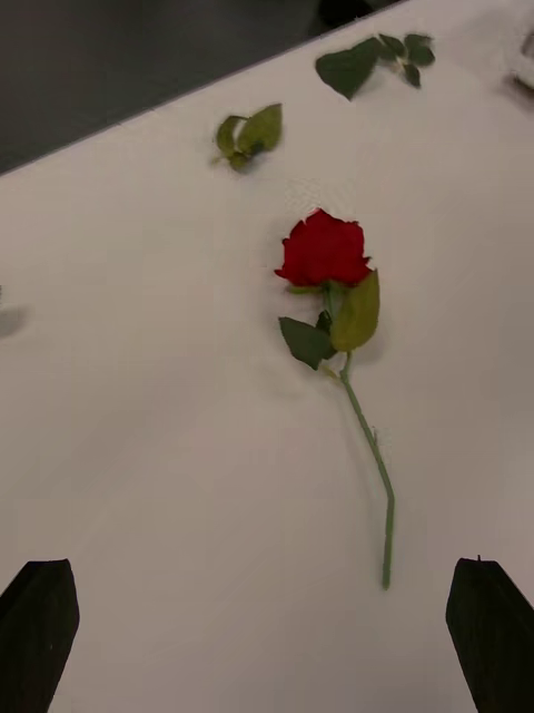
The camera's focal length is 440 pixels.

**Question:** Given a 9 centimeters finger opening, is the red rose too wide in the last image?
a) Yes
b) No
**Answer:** b) No

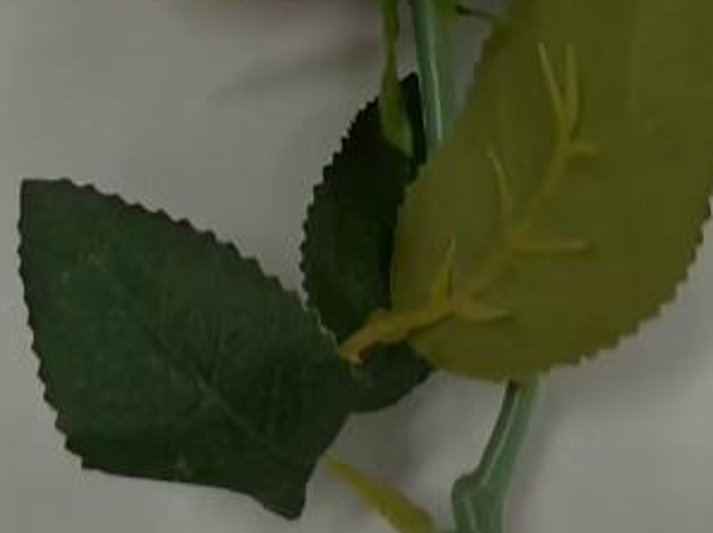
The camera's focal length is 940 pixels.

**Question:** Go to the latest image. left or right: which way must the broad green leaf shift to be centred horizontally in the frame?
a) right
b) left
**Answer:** a) right

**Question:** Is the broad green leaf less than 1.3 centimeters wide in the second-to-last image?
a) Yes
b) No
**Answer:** b) No

